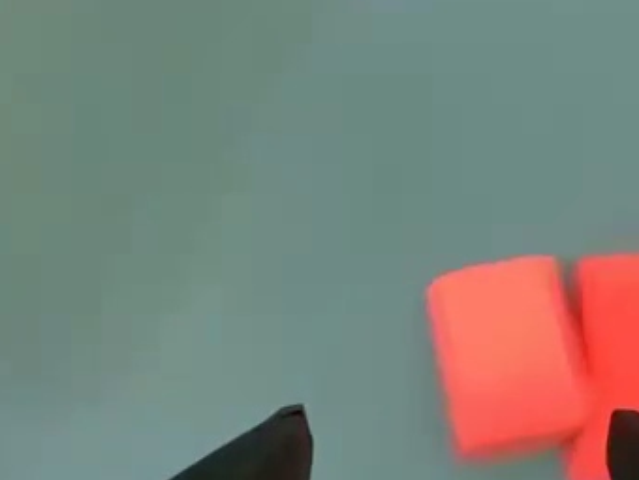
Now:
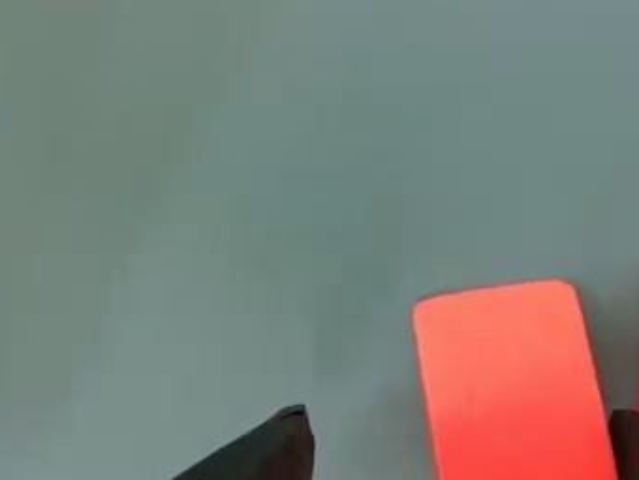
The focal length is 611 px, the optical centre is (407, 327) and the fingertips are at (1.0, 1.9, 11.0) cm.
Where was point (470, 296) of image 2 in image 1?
[479, 270]
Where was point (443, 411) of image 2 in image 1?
[456, 370]
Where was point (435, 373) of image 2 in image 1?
[449, 338]
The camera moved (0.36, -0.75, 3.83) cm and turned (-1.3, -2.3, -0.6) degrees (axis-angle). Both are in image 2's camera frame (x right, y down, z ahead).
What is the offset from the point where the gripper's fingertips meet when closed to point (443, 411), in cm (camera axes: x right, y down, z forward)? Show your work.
In image 1: (456, 370)
Lens distortion: small
Without the rotation = (456, 370) rotated by (1.3, 2.3, 0.6) degrees = (480, 357)
Shift in y = 357 - 411 = -54 px
Pixels from centre = 357 - 327 = 30 px
Depth = (focal length * move down - pixels from centre * move ahead) / shift = (611 * (-0.75) - 30 * 3.83) / (-54) = (-458.25 - 114.9) / (-54) = -573.15 / (-54) = 10.6 cm
Right of the camera = (x - centre x) * depth / focal length = (443 - 407) * 10.6 / 611 = 0.6 cm
Down from the camera = (y - centre y) * depth / focal length = (411 - 327) * 10.6 / 611 = 1.5 cm
Offset = (right, down, depth) - fingertips = (0.6, 1.5, 10.6) - (1.0, 1.9, 11.0) = (-0.4, -0.4, -0.4) cm
Between the fingers? yes
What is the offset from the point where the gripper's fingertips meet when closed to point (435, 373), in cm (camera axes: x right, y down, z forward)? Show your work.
In image 1: (449, 338)
Lens distortion: small
Without the rotation = (449, 338) rotated by (1.3, 2.3, 0.6) degrees = (474, 325)
Shift in y = 325 - 373 = -48 px
Pixels from centre = 325 - 327 = -2 px
Depth = (focal length * move down - pixels from centre * move ahead) / shift = (611 * (-0.75) - (-2) * 3.83) / (-48) = (-458.25 - (-7.66)) / (-48) = -450.59 / (-48) = 9.4 cm
Right of the camera = (x - centre x) * depth / focal length = (435 - 407) * 9.4 / 611 = 0.4 cm
Down from the camera = (y - centre y) * depth / focal length = (373 - 327) * 9.4 / 611 = 0.7 cm
Offset = (right, down, depth) - fingertips = (0.4, 0.7, 9.4) - (1.0, 1.9, 11.0) = (-0.6, -1.2, -1.6) cm
Between the fingers? maybe
